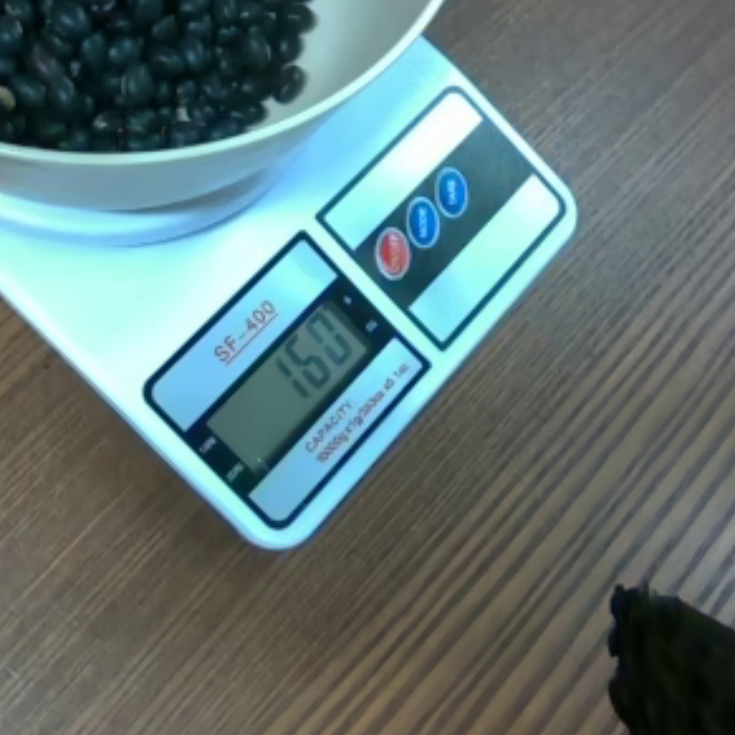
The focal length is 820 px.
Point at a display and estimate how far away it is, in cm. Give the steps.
Location: (306, 372)
Edges: (233, 450), (350, 321)
Size in pixels = √((350 - 233)² + (450 - 321)²) = 174 px
True size ≈ 5.1 cm
Depth = focal length · true size / size in pixels = 820 · 5.1 / 174 = 24.0 cm
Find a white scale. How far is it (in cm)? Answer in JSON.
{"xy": [266, 314], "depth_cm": 23.6}
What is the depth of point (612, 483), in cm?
26.5
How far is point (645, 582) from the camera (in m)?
0.259
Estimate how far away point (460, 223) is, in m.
0.255
